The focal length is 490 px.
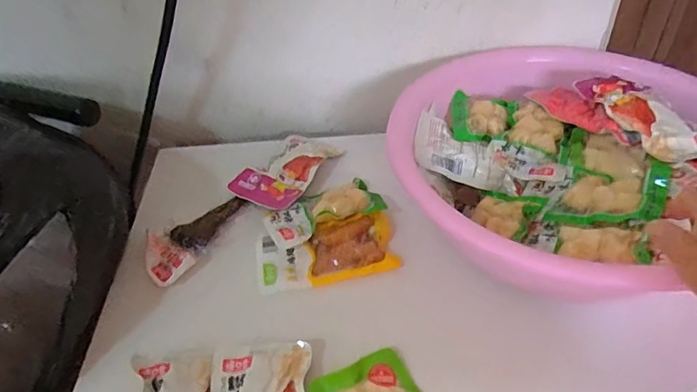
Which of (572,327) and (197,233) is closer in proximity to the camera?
(572,327)

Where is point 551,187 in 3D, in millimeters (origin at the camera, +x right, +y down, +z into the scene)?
(202, -8, 489)

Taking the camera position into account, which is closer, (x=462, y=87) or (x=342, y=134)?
(x=462, y=87)

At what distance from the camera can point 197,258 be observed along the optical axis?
491mm

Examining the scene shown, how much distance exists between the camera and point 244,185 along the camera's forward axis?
1.819ft

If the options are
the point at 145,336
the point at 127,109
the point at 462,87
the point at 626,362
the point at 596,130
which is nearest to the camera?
the point at 626,362

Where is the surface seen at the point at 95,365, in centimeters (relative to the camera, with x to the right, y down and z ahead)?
(-21.4, 14.4, 41.7)

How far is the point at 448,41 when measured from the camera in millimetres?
584

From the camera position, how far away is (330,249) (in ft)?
1.618

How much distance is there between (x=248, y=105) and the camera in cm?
63.6

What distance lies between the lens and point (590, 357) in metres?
0.378

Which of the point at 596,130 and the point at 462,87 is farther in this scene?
the point at 462,87

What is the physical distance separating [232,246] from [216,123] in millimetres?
216

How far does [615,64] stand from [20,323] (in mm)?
675

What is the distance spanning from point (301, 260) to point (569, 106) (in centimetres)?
33.0

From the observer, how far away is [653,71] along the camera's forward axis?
1.769 ft

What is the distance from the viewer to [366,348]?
0.420 m

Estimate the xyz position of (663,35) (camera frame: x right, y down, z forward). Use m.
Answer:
(0.369, -0.188, 0.576)

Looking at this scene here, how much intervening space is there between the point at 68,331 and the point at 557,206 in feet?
1.456

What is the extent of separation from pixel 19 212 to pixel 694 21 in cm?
89.3

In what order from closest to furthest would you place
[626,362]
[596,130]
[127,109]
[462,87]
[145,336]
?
[626,362] → [145,336] → [596,130] → [462,87] → [127,109]

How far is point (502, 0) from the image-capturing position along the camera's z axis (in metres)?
0.563

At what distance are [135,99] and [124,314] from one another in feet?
1.034
